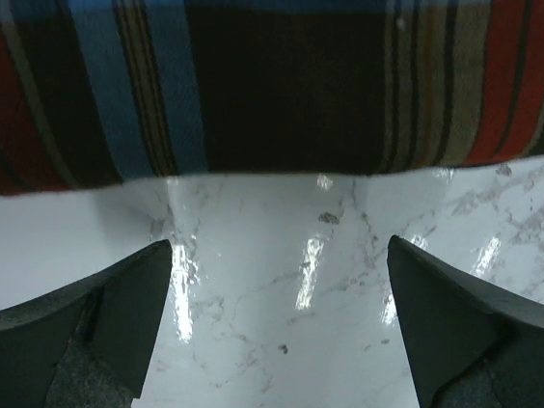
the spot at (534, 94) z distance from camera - 91 millimeters
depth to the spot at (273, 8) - 78 millimeters
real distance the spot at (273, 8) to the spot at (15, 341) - 79 millimeters
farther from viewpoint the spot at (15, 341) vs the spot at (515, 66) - the spot at (515, 66)
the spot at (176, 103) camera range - 82 millimeters
